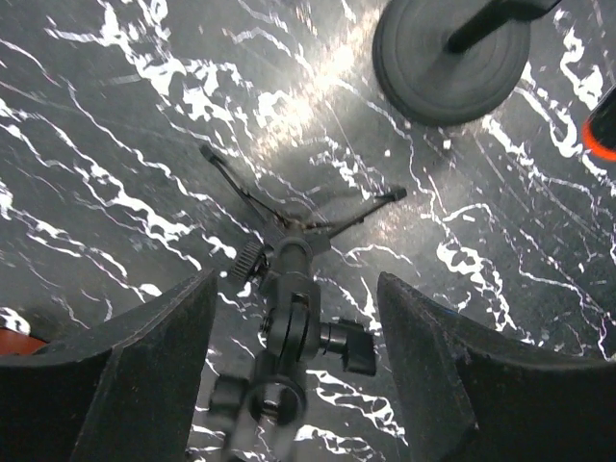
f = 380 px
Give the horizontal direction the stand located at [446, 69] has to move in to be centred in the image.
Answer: left
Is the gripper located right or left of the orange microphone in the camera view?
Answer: left
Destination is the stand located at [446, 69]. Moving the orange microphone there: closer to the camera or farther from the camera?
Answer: farther
